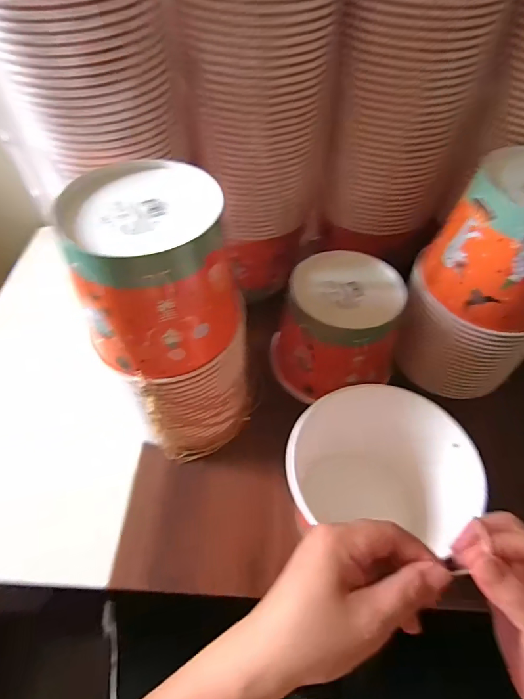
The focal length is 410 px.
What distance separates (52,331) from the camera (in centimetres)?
70.1

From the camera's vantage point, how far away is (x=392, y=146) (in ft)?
1.547

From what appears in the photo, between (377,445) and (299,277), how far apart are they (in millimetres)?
217

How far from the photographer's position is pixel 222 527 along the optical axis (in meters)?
0.462

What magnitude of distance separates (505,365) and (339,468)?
250 millimetres

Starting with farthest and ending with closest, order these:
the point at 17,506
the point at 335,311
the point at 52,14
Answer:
the point at 17,506, the point at 335,311, the point at 52,14

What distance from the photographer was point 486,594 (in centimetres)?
23.5

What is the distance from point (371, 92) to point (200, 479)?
47.5 cm

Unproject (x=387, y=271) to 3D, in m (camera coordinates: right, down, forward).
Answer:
(0.152, -0.095, 0.497)

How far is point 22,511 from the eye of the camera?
0.634 m

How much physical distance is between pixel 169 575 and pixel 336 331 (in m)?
0.312

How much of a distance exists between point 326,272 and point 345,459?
0.748 ft

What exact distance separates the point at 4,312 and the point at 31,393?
13.6cm

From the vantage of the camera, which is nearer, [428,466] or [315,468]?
[428,466]

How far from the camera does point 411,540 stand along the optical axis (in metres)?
0.250

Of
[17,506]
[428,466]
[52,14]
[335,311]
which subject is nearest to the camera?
[52,14]

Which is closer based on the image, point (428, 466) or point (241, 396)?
point (428, 466)

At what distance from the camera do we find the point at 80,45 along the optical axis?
1.099 ft

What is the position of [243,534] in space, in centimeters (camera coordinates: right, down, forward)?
(-2.1, 21.0, 46.1)

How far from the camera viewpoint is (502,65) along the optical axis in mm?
417

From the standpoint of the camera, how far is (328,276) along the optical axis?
49.8 cm

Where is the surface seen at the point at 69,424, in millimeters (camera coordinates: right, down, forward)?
(-344, 134, 723)

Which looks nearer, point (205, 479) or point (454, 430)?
point (454, 430)
